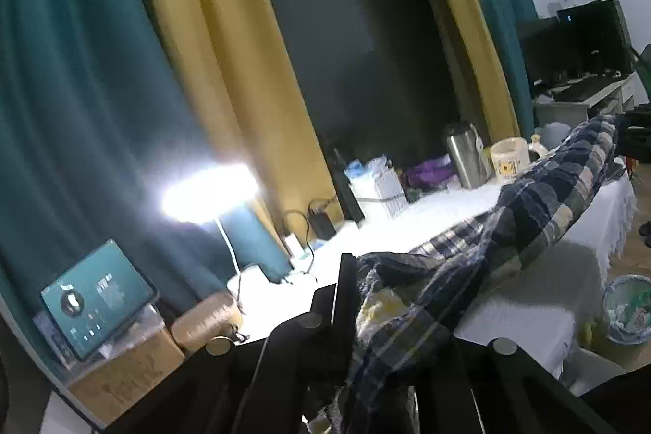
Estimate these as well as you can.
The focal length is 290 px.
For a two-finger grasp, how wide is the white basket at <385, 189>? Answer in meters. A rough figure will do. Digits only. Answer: 0.12
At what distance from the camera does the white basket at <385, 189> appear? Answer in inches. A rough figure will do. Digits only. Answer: 28
